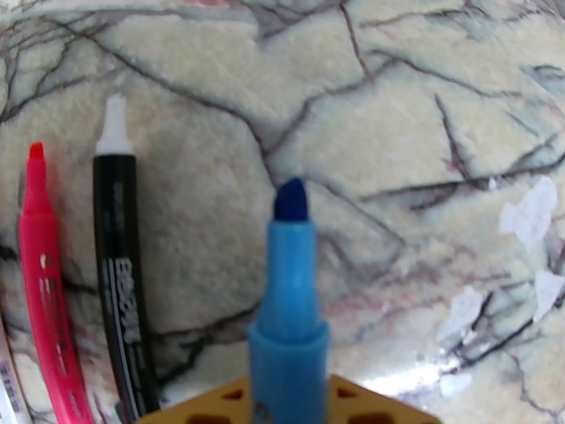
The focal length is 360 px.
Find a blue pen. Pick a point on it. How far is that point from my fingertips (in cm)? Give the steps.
Where the fingertips would meet: pixel (270, 376), depth: about 9.2 cm
Blue pen: pixel (291, 280), depth: about 5.5 cm
Forward = object depth - fingertip depth = 5.5 - 9.2 = -3.7 cm
Right of the fingertips: about 0.5 cm
Down from the fingertips: about -3.5 cm
Distance = sqrt(forward^2 + right^2 + down^2) = sqrt((-3.7)^2 + 0.5^2 + (-3.5)^2) = 5.1 cm
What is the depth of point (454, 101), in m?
0.118
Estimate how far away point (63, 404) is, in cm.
9.6
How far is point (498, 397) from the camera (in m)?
0.118
